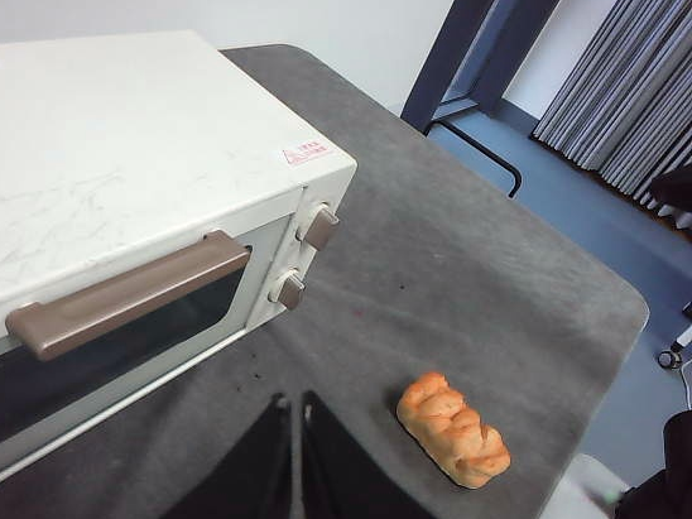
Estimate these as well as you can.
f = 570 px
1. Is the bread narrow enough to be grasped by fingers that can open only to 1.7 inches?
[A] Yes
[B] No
[B] No
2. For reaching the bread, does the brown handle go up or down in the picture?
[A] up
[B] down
[B] down
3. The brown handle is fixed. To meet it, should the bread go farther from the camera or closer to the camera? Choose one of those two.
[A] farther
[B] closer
[B] closer
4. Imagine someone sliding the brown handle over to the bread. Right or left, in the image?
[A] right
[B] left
[A] right
